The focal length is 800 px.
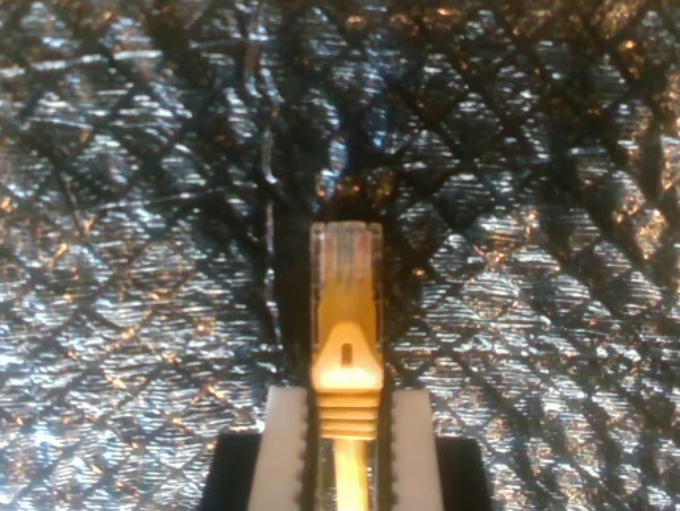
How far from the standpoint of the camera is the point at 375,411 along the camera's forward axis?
0.12 meters

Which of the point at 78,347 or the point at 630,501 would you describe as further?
the point at 630,501

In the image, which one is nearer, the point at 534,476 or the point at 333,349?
the point at 333,349

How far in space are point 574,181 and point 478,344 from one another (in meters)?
0.03

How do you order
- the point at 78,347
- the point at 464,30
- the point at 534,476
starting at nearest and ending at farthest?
the point at 464,30 < the point at 78,347 < the point at 534,476

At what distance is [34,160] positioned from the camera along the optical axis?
0.402 ft

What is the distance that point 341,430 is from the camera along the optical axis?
125 millimetres

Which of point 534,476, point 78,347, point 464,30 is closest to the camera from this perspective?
point 464,30

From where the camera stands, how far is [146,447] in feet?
0.49

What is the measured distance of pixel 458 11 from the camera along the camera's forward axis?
0.382 ft

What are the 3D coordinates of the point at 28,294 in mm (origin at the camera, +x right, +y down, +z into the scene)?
(-51, 6, 133)

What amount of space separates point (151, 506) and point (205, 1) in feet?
0.32

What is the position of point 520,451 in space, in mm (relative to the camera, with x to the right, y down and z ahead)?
(35, 38, 158)

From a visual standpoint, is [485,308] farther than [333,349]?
Yes

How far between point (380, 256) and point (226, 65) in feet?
0.13

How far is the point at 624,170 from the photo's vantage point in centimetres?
13.1

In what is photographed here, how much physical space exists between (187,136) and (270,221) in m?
0.02

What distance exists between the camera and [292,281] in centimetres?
13.6

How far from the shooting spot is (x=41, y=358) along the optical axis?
139 millimetres

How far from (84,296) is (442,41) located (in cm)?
7.1

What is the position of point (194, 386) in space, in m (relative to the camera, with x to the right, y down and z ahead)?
(-0.026, 0.023, 0.145)

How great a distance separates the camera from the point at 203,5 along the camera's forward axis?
4.47 inches
